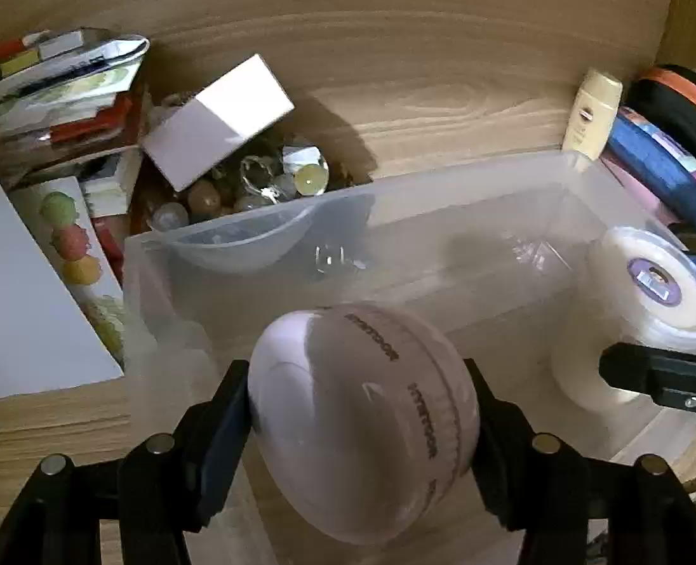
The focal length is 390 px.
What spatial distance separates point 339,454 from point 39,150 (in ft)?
0.446

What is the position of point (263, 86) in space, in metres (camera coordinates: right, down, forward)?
(-0.040, -0.090, 0.161)

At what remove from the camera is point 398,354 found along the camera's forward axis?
8.3 centimetres

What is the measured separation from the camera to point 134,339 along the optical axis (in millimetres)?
110

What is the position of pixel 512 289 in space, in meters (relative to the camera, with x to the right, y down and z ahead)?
(0.102, 0.005, 0.227)

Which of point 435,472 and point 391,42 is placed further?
point 391,42

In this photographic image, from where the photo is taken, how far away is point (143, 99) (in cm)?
16.3

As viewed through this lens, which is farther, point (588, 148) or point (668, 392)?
point (588, 148)

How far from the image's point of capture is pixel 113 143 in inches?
4.95

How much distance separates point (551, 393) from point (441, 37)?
0.244 metres

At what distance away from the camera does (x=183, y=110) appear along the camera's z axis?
0.156m

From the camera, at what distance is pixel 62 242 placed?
135 millimetres

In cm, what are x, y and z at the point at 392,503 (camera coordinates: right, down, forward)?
(1.0, 4.9, 7.6)

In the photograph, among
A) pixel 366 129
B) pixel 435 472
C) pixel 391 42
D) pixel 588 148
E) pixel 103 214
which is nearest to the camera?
pixel 435 472

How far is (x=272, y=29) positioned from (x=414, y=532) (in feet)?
0.906

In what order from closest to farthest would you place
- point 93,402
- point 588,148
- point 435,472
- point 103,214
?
point 435,472
point 103,214
point 93,402
point 588,148

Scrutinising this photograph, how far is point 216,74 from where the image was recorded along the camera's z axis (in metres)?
0.208

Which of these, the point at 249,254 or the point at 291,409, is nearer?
the point at 291,409

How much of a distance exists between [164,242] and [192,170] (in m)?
0.049

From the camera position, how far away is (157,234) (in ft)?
0.471

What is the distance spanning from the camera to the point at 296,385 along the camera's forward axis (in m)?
0.091

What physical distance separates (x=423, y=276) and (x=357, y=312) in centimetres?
14.5

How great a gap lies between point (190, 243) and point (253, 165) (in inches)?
2.42
